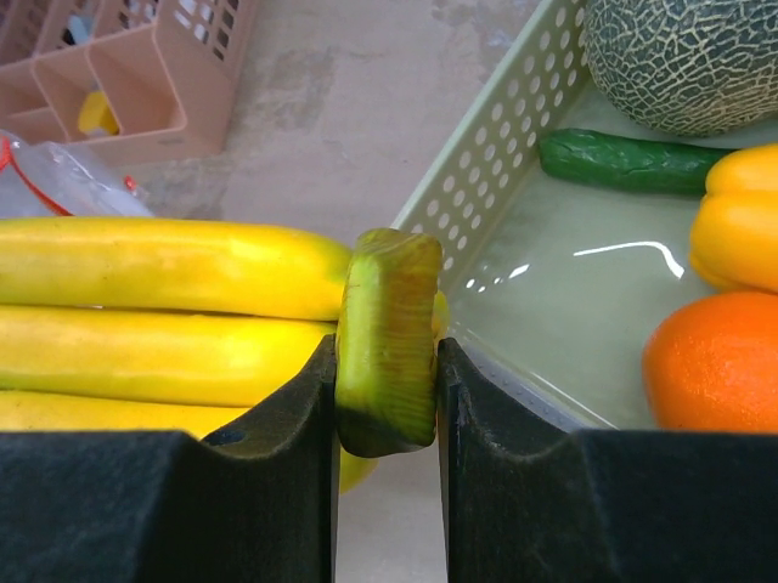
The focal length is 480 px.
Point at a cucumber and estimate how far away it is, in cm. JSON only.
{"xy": [585, 157], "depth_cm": 26.0}
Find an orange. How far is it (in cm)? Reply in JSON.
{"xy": [711, 355], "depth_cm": 17.9}
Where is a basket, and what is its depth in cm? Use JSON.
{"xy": [163, 60], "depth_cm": 36.8}
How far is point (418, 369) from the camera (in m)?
0.122
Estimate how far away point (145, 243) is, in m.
0.171
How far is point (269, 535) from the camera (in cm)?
6.4
